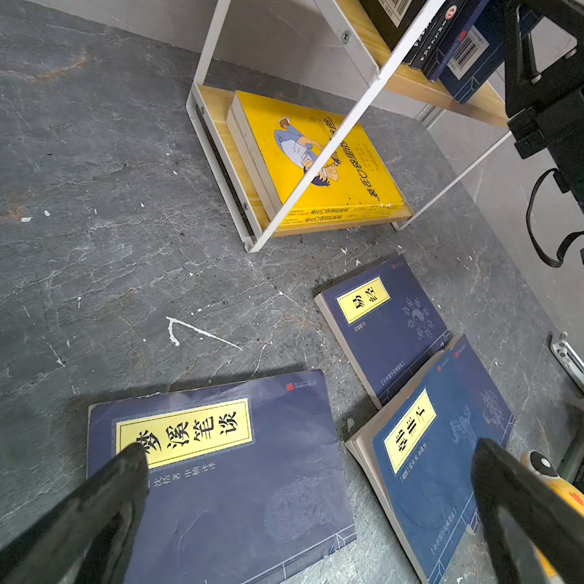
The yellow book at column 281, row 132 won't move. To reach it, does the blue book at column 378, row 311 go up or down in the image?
Up
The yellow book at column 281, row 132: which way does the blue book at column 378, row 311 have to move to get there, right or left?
Left
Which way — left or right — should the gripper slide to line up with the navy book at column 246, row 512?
Left
